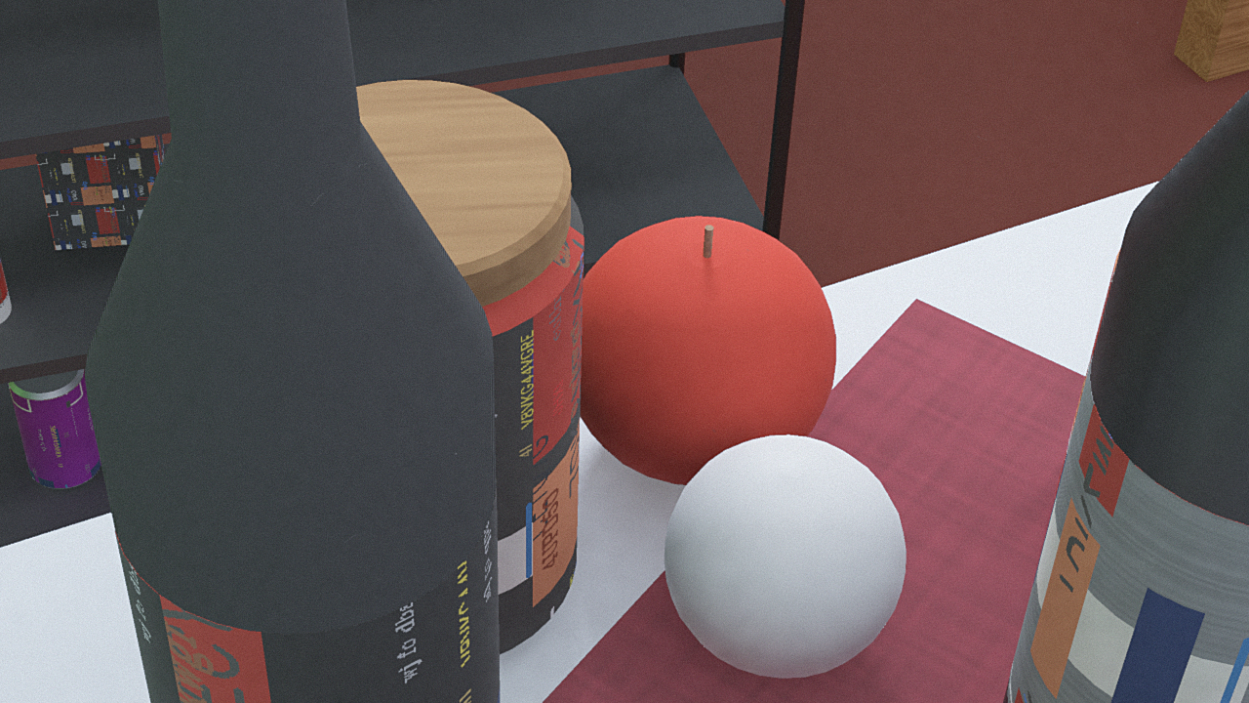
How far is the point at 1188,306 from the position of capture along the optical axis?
390mm

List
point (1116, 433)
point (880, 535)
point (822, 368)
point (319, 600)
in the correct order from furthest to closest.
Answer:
point (822, 368) > point (880, 535) > point (1116, 433) > point (319, 600)

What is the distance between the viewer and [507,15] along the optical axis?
164.9cm

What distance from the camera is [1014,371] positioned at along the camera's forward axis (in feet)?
2.154

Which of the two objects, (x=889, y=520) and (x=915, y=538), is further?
(x=915, y=538)

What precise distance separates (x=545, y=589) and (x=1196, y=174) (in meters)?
0.232

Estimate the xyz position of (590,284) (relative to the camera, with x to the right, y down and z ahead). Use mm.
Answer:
(-10, -19, 589)

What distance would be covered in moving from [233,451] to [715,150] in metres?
1.562

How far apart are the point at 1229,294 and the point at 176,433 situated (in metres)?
0.196

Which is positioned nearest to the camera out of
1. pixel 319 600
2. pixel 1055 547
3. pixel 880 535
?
pixel 319 600

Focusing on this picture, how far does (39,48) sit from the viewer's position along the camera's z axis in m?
1.595

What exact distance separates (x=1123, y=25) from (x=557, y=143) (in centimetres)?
211.9

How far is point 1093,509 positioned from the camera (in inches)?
17.22

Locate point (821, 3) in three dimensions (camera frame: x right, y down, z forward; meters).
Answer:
(0.243, -0.430, 2.510)

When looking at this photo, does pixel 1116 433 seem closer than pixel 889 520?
Yes

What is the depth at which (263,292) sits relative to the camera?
1.120 feet

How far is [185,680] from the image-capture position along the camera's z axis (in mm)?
399

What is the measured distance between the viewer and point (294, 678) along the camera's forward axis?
1.273 feet

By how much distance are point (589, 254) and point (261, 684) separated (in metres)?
1.397

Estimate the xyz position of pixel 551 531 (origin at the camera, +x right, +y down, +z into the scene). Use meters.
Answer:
(-0.019, 0.048, 0.544)

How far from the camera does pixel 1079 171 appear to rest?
7.474 feet

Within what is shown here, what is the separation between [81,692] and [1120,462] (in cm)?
29.1
